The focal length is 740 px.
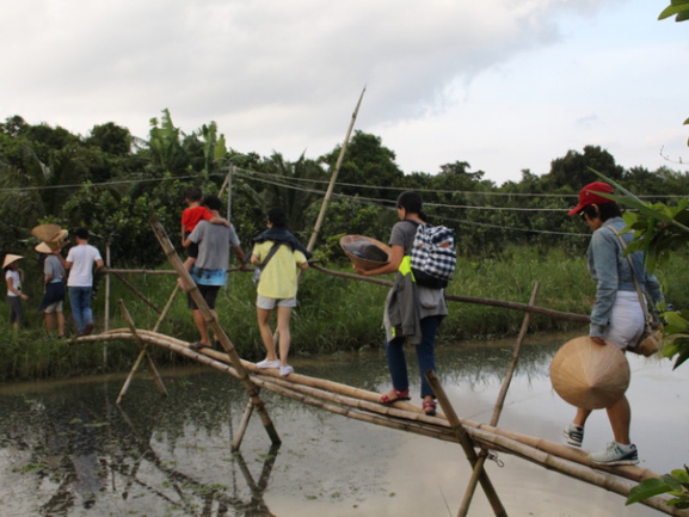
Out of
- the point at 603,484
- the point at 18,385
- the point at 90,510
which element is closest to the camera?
the point at 603,484

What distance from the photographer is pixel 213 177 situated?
50.6 ft

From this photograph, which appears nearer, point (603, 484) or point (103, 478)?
point (603, 484)

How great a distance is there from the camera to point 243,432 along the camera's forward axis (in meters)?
5.77

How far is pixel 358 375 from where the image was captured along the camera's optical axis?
28.3 ft

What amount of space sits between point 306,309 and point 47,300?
346cm

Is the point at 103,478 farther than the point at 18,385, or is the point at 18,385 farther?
the point at 18,385

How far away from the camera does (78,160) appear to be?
12297 millimetres

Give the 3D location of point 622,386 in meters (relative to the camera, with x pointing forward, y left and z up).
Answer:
(3.05, -1.16, -0.53)

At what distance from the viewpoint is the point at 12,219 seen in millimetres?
11124

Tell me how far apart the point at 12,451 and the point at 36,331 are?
3681 mm

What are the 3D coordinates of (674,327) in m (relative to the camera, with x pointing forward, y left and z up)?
(1.64, -0.74, -0.16)

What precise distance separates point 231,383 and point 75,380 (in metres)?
1.88

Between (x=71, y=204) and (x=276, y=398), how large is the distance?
5122mm

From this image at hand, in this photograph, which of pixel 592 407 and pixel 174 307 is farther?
pixel 174 307

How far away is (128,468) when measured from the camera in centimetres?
543

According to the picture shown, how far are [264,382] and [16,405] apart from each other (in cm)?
339

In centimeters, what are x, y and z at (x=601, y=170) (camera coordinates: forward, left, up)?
(2194, -768, 264)

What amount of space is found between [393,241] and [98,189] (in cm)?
821

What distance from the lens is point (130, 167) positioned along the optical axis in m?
16.7

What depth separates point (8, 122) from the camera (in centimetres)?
2346

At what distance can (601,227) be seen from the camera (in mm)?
3213

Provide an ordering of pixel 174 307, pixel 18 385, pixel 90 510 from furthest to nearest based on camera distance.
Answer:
pixel 174 307 > pixel 18 385 > pixel 90 510
